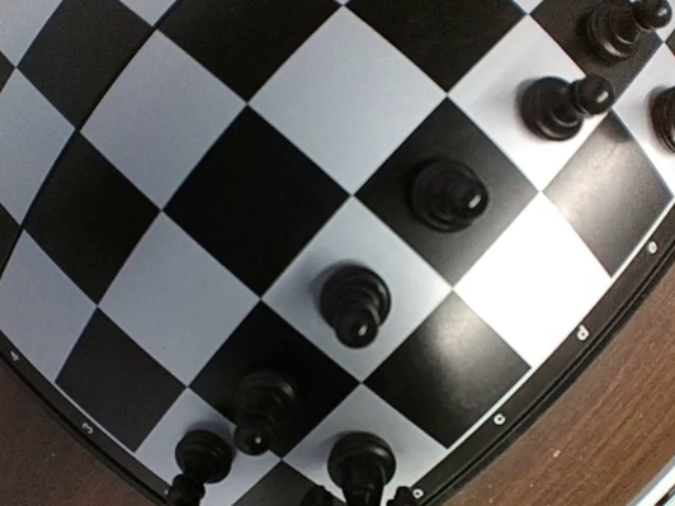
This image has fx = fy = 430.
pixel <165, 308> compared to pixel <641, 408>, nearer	pixel <165, 308>
